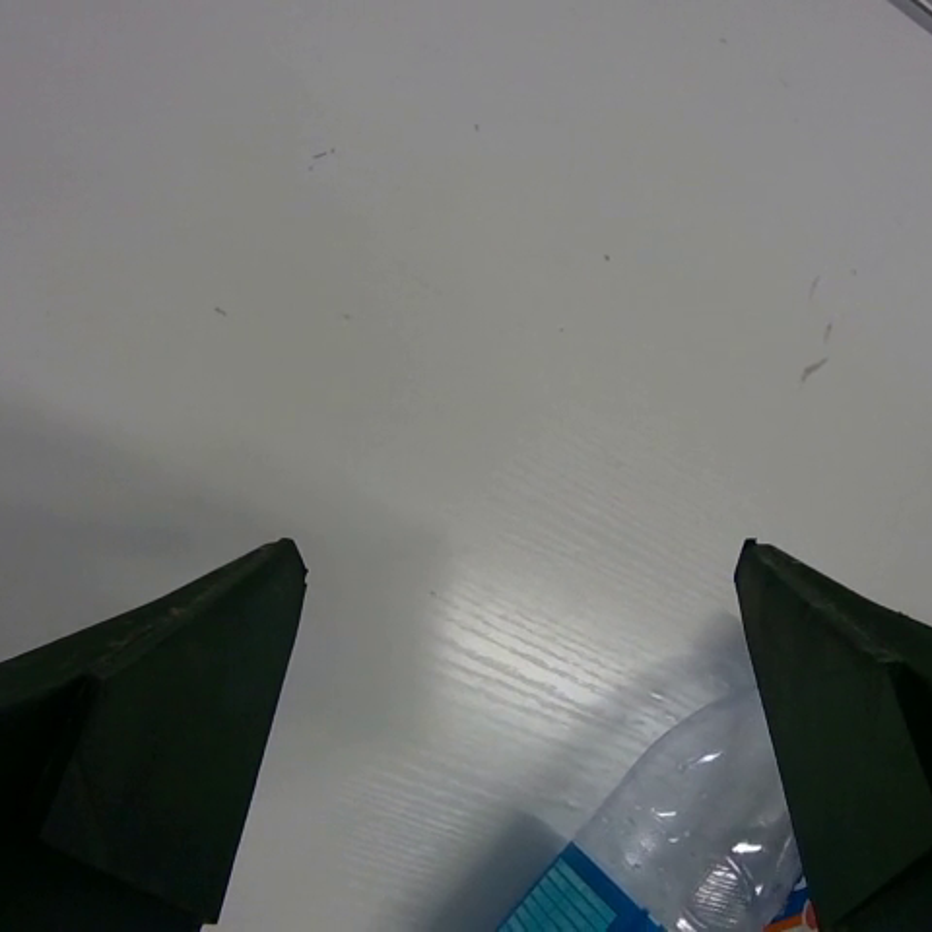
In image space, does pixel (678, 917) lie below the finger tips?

Yes.

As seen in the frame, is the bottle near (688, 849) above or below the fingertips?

In the frame, the bottle near (688, 849) is below the fingertips.

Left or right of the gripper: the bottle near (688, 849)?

Going by the photo, right.

